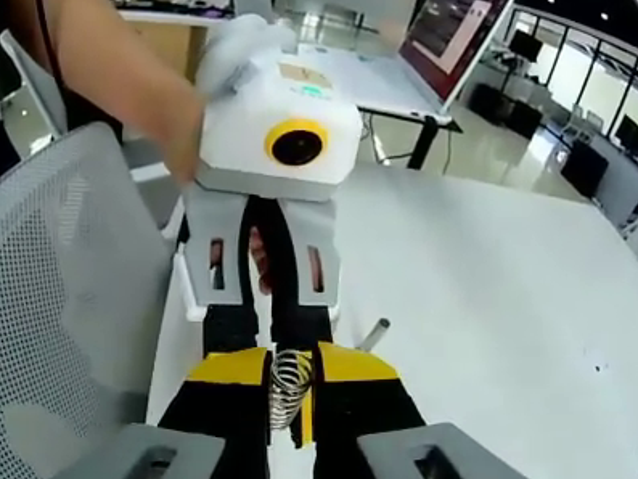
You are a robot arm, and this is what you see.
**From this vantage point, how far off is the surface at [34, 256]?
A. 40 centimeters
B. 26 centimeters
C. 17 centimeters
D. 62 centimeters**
C

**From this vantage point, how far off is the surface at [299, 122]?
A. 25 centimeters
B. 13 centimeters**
B

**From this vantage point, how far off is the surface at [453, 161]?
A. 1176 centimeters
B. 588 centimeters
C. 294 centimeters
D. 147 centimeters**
C

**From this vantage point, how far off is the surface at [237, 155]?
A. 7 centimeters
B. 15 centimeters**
B

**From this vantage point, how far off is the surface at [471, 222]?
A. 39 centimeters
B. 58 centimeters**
B

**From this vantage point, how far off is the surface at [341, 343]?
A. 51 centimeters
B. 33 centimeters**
B

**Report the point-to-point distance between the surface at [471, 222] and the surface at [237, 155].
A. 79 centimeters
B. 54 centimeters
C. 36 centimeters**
B

